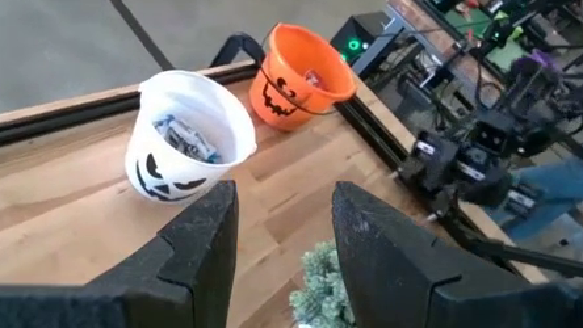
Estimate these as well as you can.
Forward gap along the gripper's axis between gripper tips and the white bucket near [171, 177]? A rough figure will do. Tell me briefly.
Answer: Close to 35 cm.
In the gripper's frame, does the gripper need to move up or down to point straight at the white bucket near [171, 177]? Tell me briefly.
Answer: It's down.
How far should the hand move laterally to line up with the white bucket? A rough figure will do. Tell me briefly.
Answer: Approximately 10 cm left.
